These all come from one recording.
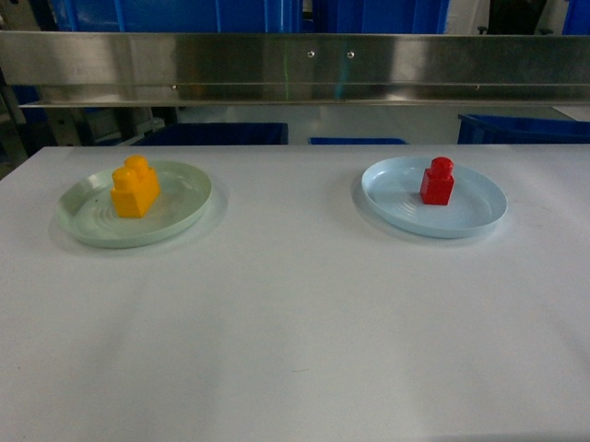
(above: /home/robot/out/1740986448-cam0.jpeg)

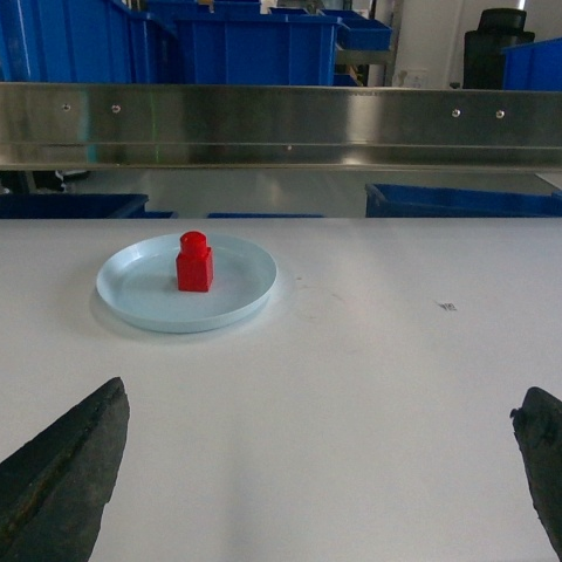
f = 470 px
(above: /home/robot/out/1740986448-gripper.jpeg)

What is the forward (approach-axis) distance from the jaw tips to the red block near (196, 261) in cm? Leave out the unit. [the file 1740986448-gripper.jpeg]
33.2
